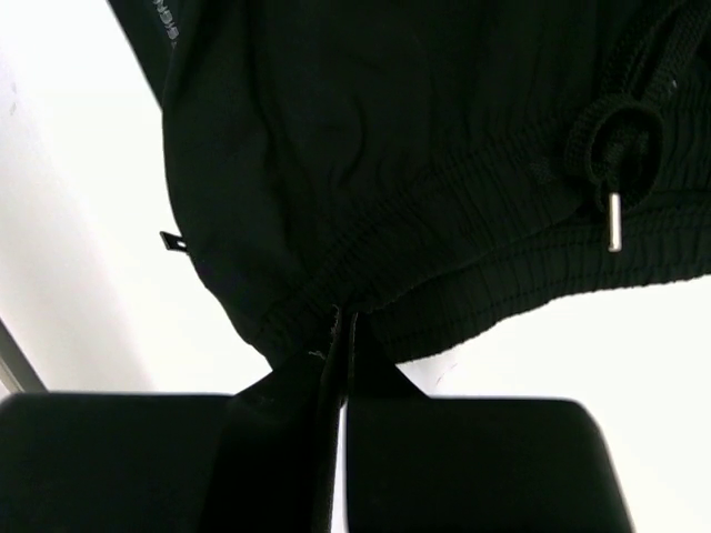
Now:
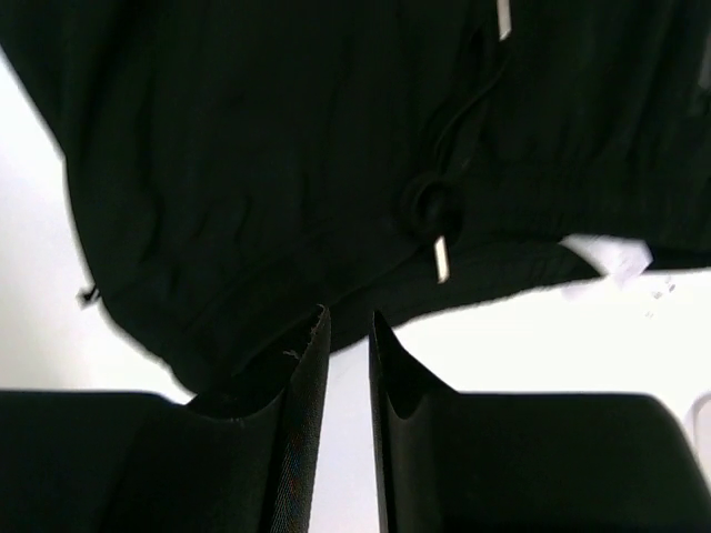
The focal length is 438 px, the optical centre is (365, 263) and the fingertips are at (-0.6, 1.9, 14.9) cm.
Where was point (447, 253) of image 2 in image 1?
[620, 215]
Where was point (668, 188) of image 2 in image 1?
out of view
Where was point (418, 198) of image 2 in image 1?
[597, 130]
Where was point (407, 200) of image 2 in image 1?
[580, 133]
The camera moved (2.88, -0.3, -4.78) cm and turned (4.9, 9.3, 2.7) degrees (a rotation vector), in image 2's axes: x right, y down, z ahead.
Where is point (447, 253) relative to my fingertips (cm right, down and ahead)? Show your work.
Same point in image 1: (620, 215)
Lens distortion: small
With the camera's turn undone = (620, 215) rotated by (-4.9, -9.3, -2.7) degrees = (530, 245)
Parallax in x = 530 - 447 = 83 px
Pixels from centre = 530 - 365 = 165 px
Depth = (focal length · move right - pixels from centre · move ahead) / parallax = (438 · 2.88 - 165 · (-4.78)) / 83 = (1261.44 - (-788.7)) / 83 = 2050.14 / 83 = 24.7 cm
Right of the camera = (x - centre x) · depth / focal length = (447 - 365) · 24.7 / 438 = 4.6 cm
Down from the camera = (y - centre y) · depth / focal length = (253 - 263) · 24.7 / 438 = -0.6 cm
Offset = (right, down, depth) - fingertips = (4.6, -0.6, 24.7) - (-0.6, 1.9, 14.9) = (5.2, -2.5, 9.8) cm
Would the fingertips close on that exact spot? no
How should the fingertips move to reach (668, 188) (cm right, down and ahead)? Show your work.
Same point in image 1: out of view, so can't triangulate
Depth ≈ 23.0 cm
Right of the camera ≈ 16.2 cm
Down from the camera ≈ -4.0 cm
Offset = (right, down, depth) - fingertips = (16.2, -4.0, 23.0) - (-0.6, 1.9, 14.9) = (16.8, -5.9, 8.1) cm
Would the fingertips close on that exact spot? no
